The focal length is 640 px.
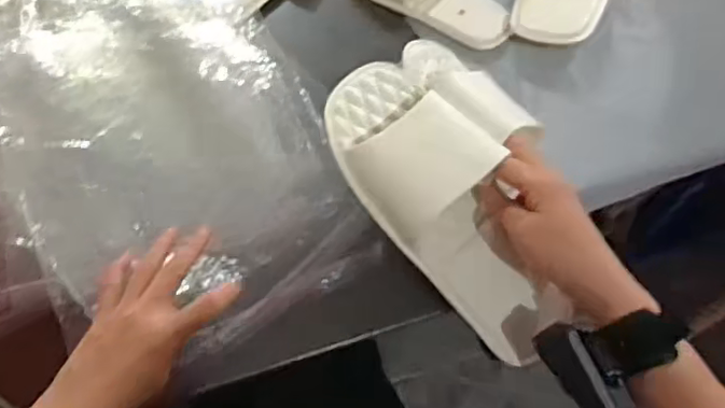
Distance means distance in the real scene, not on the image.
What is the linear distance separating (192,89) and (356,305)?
271 millimetres

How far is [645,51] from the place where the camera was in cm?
69.2

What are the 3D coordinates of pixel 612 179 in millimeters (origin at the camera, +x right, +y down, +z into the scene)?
(240, -26, 649)

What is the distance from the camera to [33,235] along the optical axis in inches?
20.88

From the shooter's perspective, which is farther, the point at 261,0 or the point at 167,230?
the point at 261,0

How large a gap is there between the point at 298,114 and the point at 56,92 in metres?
0.240

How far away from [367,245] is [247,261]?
0.356 feet

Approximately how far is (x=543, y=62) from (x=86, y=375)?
53.0cm

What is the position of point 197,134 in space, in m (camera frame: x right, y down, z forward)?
(-0.163, -0.069, 0.612)

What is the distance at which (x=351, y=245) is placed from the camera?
577 millimetres

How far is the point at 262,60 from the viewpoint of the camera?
64.0 cm

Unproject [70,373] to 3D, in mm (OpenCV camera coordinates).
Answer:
(-212, 123, 452)

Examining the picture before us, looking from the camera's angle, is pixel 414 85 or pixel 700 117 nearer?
pixel 414 85

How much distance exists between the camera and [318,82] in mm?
638

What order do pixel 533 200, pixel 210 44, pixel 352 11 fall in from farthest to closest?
pixel 352 11, pixel 210 44, pixel 533 200

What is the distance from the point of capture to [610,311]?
477 mm

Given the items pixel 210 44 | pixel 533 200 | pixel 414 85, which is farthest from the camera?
pixel 210 44

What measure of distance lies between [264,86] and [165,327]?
0.276 meters

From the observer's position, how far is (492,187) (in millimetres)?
550

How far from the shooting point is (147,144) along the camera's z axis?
598 mm

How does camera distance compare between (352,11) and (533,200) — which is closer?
(533,200)

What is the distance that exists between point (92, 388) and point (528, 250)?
33.5 cm

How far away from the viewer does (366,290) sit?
570mm
